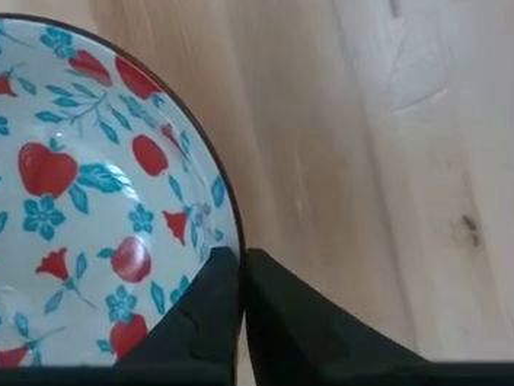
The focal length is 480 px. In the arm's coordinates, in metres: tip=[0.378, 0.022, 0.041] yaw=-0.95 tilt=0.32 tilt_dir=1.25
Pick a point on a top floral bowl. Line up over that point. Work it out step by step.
Top floral bowl: at (15, 216)
Where the gripper would land: (255, 223)
Error right in the image ≈ -0.073 m
Error up in the image ≈ 0.004 m
Image right, in the arm's axes = (cos(yaw), sin(yaw)) = (cos(-0.95), sin(-0.95)) = (0.582, -0.813)
Image up, in the arm's axes = (-sin(yaw), cos(yaw)) = (0.813, 0.582)
Move = error right × image right + error up × image up = -0.073 × (0.582, -0.813) + 0.004 × (0.813, 0.582) = (-0.039, 0.062) m
Goal = tip + move = (0.378, 0.022) + (-0.039, 0.062) = (0.339, 0.084) m
Length of the move = √((-0.039)² + 0.062²) = 0.073 m
Lined up before moving (within 0.02 m)? 0.073 ≥ 0.02, so no
